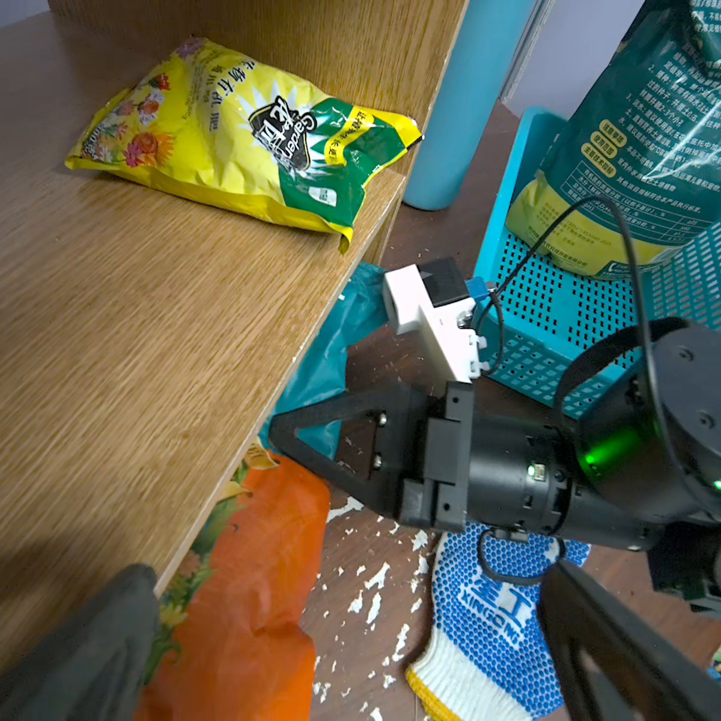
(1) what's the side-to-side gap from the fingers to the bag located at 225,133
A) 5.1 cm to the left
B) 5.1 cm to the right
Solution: A
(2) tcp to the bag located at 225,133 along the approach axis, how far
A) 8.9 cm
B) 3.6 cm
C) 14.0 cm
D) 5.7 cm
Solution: C
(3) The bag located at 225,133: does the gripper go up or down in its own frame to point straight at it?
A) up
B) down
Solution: A
